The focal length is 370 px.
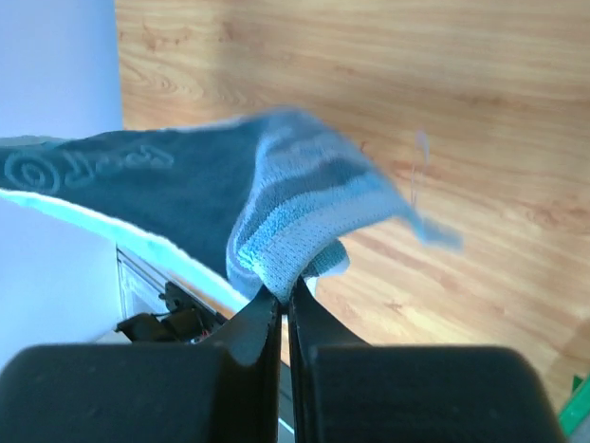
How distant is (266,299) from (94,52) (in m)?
0.738

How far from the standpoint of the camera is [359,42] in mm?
367

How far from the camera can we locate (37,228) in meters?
0.715

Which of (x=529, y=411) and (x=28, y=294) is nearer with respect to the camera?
(x=529, y=411)

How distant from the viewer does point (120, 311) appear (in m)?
0.971

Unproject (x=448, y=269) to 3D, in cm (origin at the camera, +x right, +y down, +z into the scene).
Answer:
(15.7, 5.0, 37.9)

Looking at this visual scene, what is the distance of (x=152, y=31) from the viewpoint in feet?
1.850

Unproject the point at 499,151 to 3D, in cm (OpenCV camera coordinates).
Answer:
(17.7, -6.1, 31.9)

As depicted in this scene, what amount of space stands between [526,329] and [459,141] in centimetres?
18.8

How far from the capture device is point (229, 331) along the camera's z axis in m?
0.080

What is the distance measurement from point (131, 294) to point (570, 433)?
2.842 ft

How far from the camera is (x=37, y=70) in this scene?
604 mm

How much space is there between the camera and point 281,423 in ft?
0.274

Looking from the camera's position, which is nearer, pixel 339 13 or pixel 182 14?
pixel 339 13

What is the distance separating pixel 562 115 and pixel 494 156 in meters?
0.056

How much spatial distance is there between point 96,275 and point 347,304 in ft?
2.201

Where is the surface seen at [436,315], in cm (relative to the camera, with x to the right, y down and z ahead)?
(15.4, 10.2, 40.2)

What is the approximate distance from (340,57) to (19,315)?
82.2cm

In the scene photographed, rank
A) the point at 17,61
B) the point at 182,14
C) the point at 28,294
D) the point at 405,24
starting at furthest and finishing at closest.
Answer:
the point at 28,294
the point at 17,61
the point at 182,14
the point at 405,24

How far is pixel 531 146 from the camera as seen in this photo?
11.92 inches

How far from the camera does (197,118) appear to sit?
1.821 ft

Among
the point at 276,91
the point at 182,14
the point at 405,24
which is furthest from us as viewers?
the point at 182,14
